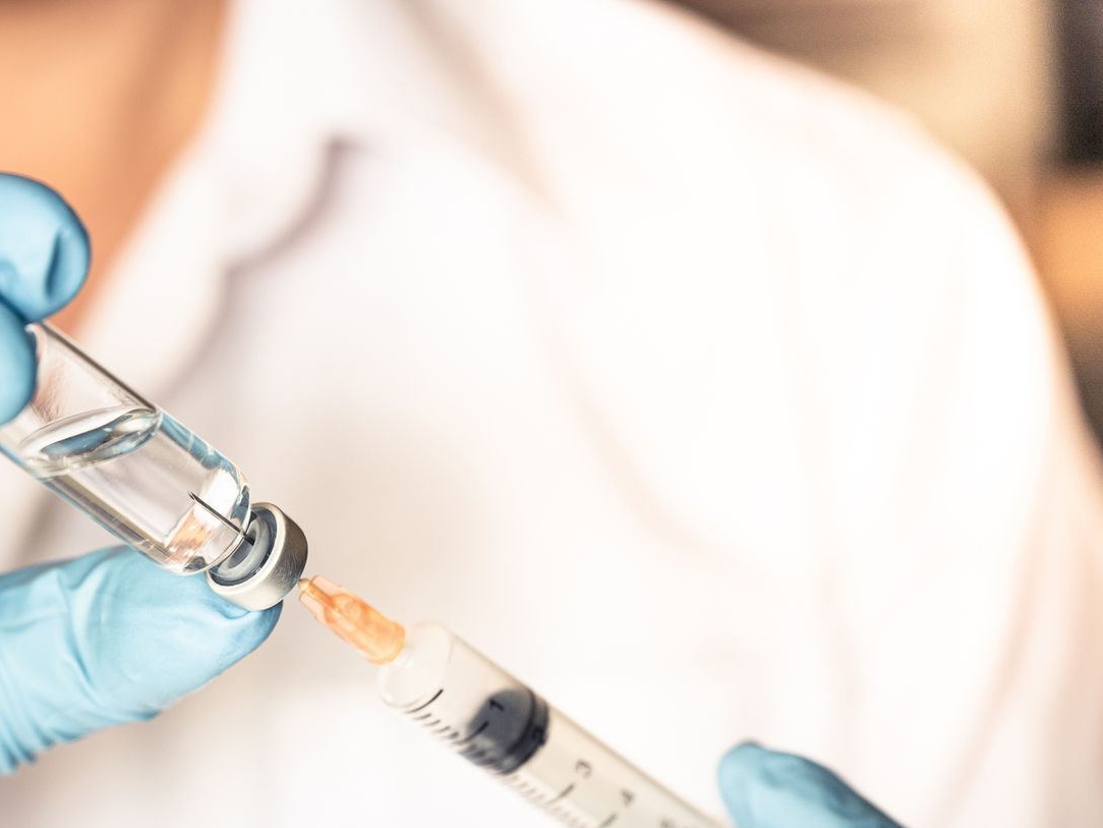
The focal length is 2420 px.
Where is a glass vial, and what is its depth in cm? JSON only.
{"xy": [125, 461], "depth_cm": 32.9}
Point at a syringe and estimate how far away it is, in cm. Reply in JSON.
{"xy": [584, 784], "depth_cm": 38.2}
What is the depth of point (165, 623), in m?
0.346
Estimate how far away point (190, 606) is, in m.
0.345
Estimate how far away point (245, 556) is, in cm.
33.6
